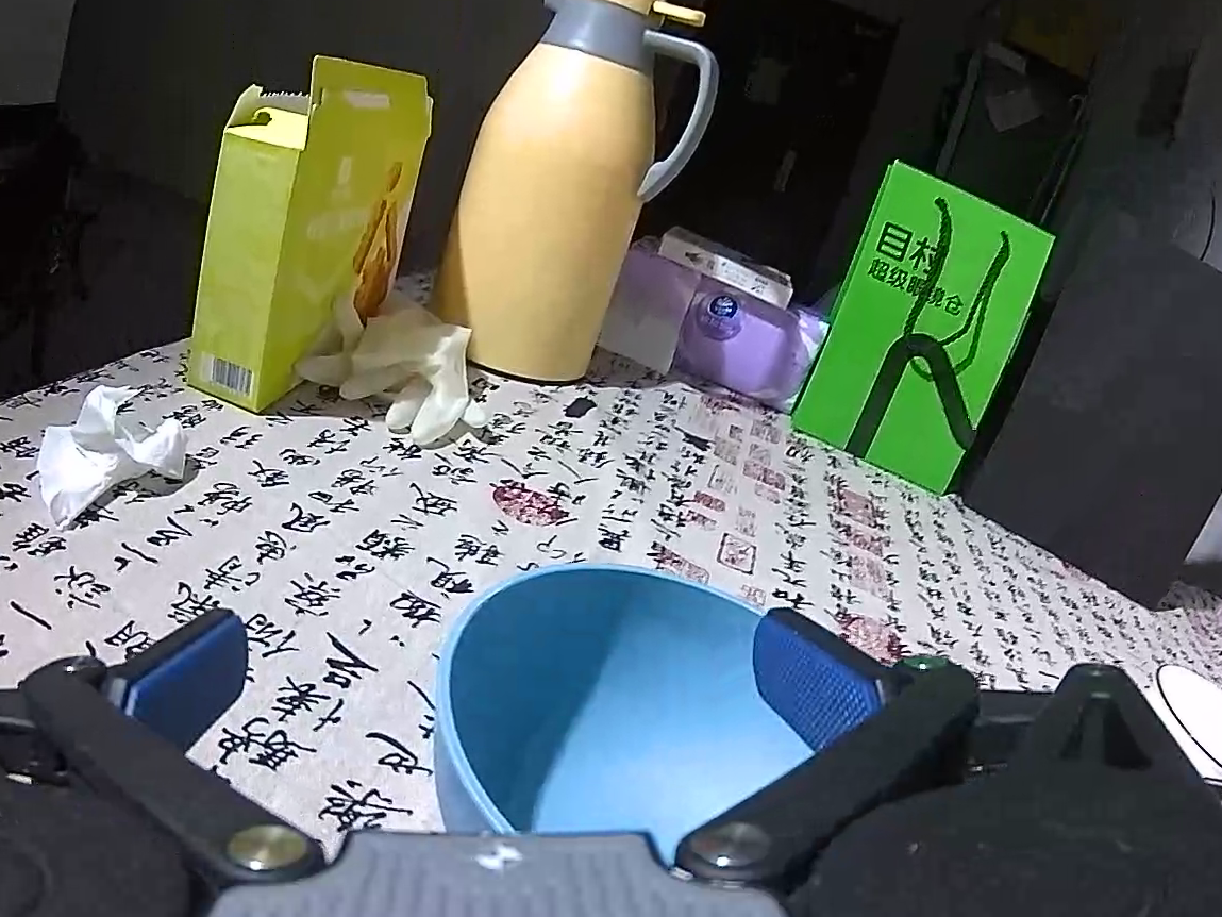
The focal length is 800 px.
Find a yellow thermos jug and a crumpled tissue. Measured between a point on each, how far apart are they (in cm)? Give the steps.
Yellow thermos jug: at (561, 213), depth ≈ 57.2 cm
Crumpled tissue: at (103, 447), depth ≈ 33.6 cm
Difference in the image plane ≈ 28.1 cm
Depth difference = 57.2 − 33.6 = 23.6 cm
Distance = √(difference in the image plane² + depth difference²) = √(28.1² + 23.6²) = 36.7 cm
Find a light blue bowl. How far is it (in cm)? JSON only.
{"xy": [614, 702], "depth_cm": 28.1}
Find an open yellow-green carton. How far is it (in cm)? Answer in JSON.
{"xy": [295, 245], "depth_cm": 41.7}
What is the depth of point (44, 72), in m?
2.204
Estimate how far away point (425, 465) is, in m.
0.453
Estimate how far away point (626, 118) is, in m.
0.556
